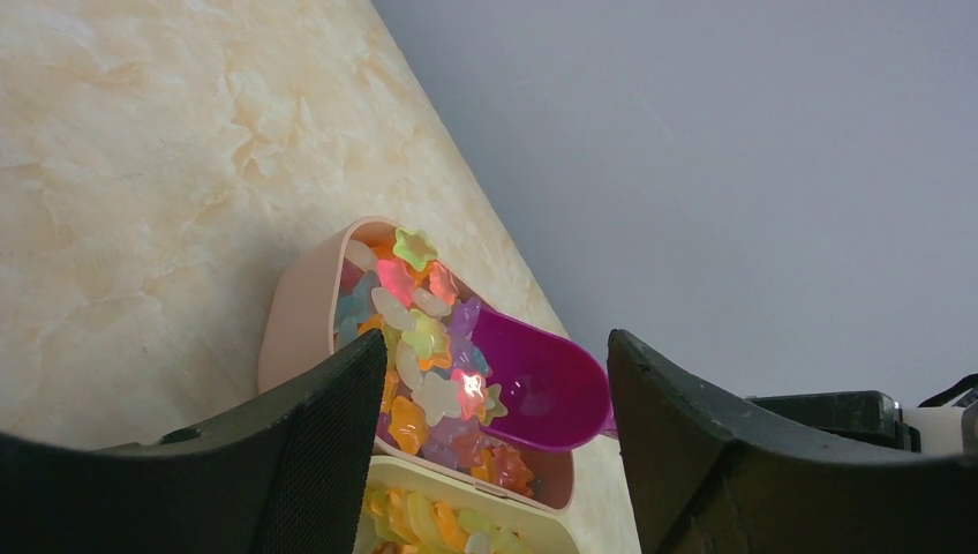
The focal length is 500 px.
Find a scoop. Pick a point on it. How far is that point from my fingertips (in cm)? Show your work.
Where the fingertips would meet: at (497, 342), depth ≈ 14.9 cm
Scoop: at (549, 386), depth ≈ 26.1 cm
Ahead = object depth - fingertip depth = 26.1 - 14.9 = 11.2 cm
Right of the fingertips ≈ 2.7 cm
Down from the fingertips ≈ 3.7 cm
Straight-line distance = √(ahead² + right² + down²) = √(11.2² + 2.7² + 3.7²) = 12.1 cm
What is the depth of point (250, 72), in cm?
23.9
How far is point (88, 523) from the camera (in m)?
0.044
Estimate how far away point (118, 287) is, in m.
0.150
